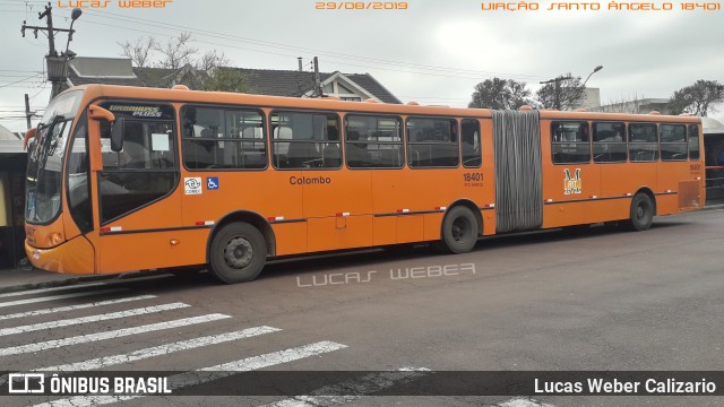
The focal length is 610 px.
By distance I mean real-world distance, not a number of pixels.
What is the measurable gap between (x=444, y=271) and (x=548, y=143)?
18.3ft

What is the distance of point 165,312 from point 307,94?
108 ft

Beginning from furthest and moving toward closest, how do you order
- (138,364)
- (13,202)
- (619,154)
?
1. (619,154)
2. (13,202)
3. (138,364)

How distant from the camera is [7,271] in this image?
527 inches

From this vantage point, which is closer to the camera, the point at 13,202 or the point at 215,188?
the point at 215,188

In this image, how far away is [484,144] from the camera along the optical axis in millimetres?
13672

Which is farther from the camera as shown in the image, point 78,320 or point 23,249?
point 23,249

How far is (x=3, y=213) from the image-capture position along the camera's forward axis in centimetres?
1369

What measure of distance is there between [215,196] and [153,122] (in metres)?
1.49

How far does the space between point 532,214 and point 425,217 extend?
318 cm

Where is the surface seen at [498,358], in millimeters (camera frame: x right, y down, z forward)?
(1232, 1406, 5520)

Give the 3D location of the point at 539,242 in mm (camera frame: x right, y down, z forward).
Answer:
(4455, 982, 15367)

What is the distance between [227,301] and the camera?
880cm

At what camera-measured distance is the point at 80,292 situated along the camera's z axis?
10.5 metres

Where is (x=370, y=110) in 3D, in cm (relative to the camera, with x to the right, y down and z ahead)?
(16, -181, 1188)

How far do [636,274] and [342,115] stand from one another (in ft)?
18.9

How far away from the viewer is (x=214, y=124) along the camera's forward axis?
9953 mm

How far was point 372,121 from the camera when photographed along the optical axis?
1191cm

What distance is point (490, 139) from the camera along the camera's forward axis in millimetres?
13805

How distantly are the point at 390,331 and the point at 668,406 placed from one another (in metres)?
2.95

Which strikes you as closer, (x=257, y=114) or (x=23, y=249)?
(x=257, y=114)

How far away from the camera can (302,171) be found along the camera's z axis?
10906 millimetres

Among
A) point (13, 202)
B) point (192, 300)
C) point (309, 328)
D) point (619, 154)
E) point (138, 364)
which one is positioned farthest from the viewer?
point (619, 154)
